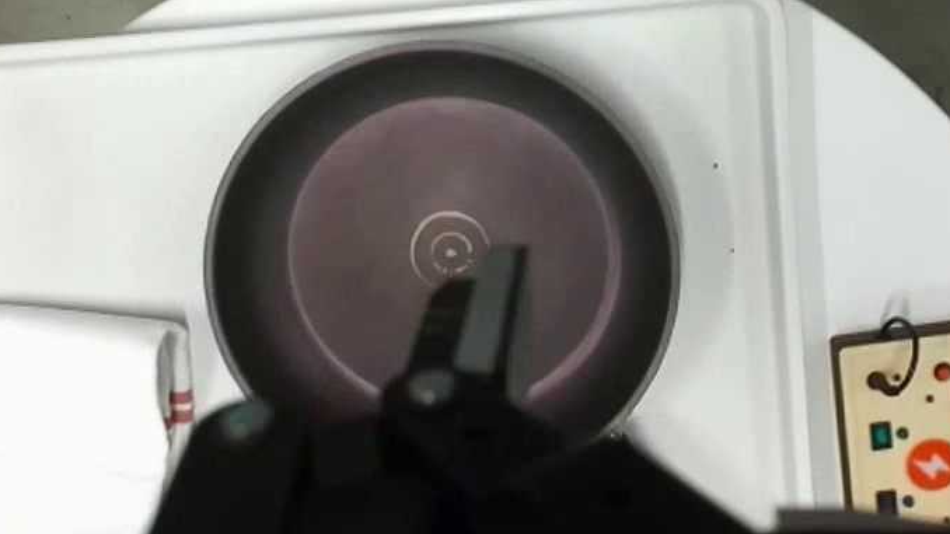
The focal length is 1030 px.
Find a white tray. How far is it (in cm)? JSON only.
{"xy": [37, 194], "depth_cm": 71.2}
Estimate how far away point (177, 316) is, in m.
0.73
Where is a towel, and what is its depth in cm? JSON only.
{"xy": [58, 404], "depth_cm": 71.5}
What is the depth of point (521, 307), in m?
0.14
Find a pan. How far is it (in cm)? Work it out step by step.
Location: (358, 194)
Edges: (216, 220), (671, 253)
Size in pixels = sqrt((671 - 216)^2 + (253 - 220)^2) = 456 px
Actual size ≈ 30.0 cm
Distance = focal length * actual size / size in pixels = 1030 * 30.0 / 456 = 67.8 cm
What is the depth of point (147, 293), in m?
0.73
